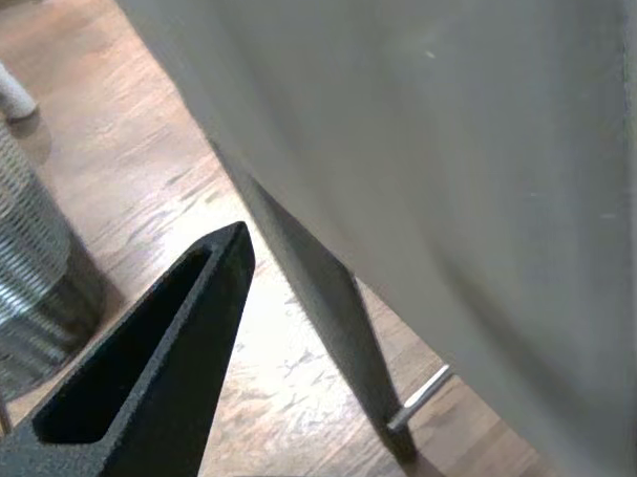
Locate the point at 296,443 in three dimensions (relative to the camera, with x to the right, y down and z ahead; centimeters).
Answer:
(-2.7, 26.4, 88.7)

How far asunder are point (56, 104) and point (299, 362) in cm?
98.0

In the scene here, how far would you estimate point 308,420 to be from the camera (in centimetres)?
90.4

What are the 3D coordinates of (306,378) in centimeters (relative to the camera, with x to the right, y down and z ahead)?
(-1.4, 19.3, 94.7)

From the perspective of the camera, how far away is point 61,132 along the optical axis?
1549mm

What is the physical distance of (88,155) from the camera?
145.7cm

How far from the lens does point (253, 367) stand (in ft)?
3.26

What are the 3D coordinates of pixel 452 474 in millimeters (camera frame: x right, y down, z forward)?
(157, 280, 781)

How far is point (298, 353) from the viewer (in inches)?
38.56

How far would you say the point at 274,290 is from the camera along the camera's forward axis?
3.561 ft

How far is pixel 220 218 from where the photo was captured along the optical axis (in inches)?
48.41

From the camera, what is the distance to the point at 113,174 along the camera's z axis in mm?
1392

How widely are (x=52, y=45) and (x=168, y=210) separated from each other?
82.3 centimetres

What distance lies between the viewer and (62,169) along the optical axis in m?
1.45
